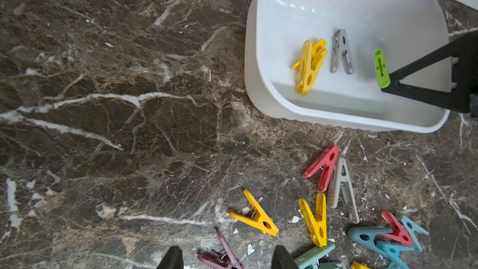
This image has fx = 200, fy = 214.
Which word wrongly describes where the grey clothespin at <342, 179> is relative to the yellow clothespin at <260, 222>, left or right?
(A) left
(B) right
(A) left
In which direction, leftward or rightward from the camera, would a sideways sweep of the yellow clothespin at <260, 222> bring it into contact with the grey clothespin at <342, 179>?
(A) leftward
(B) rightward
(B) rightward
Rotating the picture 90 degrees counterclockwise, which would sit farther right, the yellow clothespin at <260, 222> or the teal clothespin at <308, 263>?
(A) the yellow clothespin
(B) the teal clothespin
(B) the teal clothespin
In a top-to-bottom list of what's in the photo, would the teal clothespin at <308, 263> be placed after the yellow clothespin at <260, 222>?
(A) yes
(B) no
(A) yes
